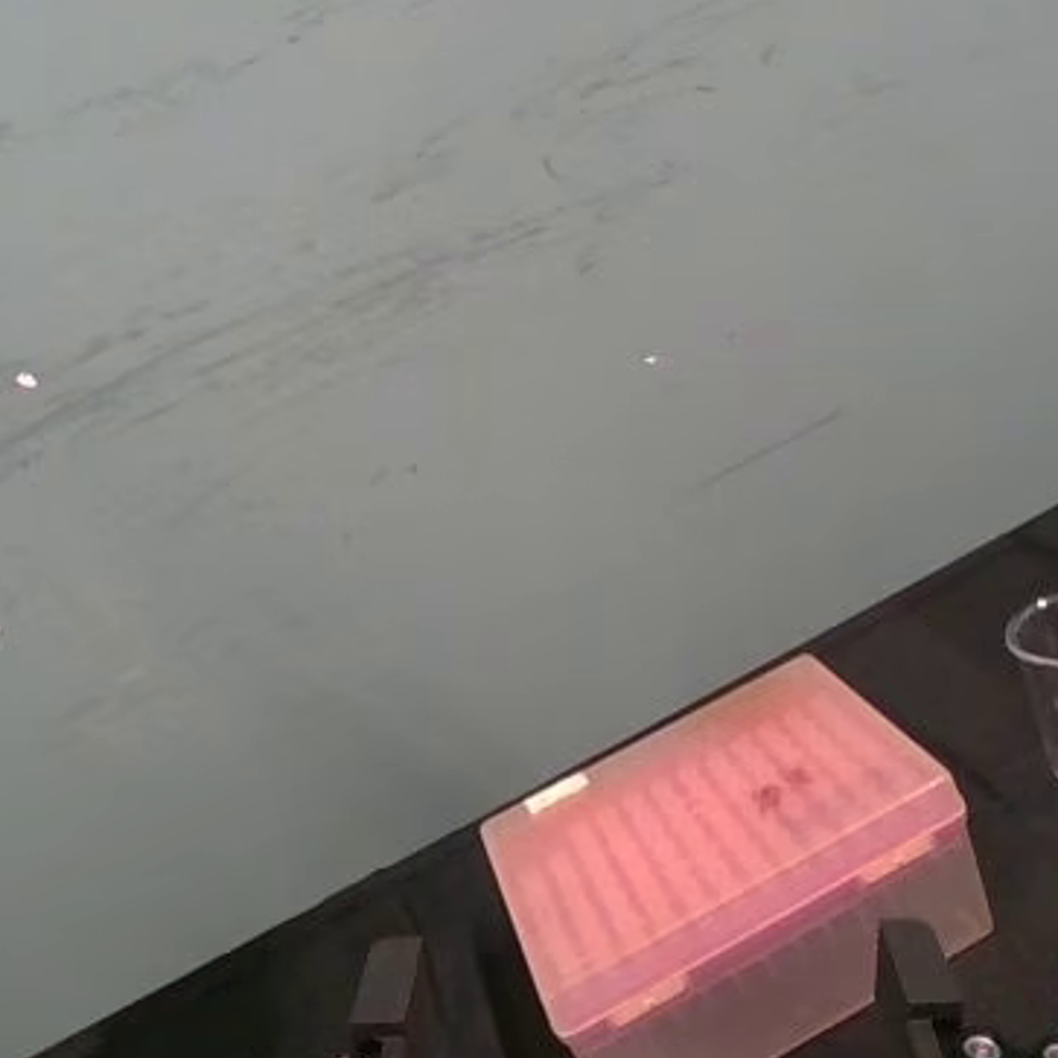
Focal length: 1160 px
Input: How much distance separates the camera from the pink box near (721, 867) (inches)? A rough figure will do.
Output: 12
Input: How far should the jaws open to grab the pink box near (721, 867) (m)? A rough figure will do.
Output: 0.11
